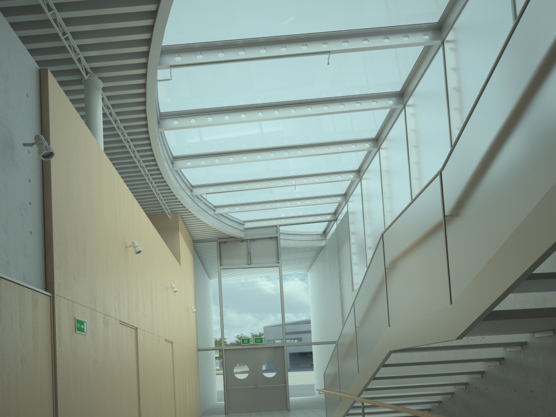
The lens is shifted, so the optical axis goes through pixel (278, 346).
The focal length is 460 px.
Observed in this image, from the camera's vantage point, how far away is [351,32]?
260 inches

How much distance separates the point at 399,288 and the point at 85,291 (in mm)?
3212

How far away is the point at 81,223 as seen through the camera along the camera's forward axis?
483cm

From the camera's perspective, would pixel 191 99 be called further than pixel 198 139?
No

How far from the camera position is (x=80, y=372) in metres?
4.56

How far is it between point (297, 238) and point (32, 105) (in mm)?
11588

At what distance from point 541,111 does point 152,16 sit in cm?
482

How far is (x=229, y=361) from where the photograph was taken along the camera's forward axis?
1483cm

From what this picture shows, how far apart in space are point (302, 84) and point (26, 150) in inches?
214

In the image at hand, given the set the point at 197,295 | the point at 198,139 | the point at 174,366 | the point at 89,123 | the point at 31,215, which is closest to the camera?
the point at 31,215

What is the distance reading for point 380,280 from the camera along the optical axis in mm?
5052

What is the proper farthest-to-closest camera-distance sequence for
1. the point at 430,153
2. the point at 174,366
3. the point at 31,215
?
the point at 174,366 → the point at 430,153 → the point at 31,215

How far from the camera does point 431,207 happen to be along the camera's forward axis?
11.8 ft

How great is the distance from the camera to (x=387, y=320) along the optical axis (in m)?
4.86

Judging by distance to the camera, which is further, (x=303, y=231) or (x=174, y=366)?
(x=303, y=231)

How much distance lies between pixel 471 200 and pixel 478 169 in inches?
7.5

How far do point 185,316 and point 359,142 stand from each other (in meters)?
6.03

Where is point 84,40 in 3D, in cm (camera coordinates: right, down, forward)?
(-227, -360, 543)

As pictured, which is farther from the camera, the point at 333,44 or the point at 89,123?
the point at 333,44

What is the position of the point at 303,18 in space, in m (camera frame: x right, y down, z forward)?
(0.34, -4.42, 6.21)

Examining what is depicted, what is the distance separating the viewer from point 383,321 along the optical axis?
505cm

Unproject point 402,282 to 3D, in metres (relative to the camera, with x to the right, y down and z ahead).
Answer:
(1.17, -0.60, 4.35)

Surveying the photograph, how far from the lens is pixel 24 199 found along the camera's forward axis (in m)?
3.74
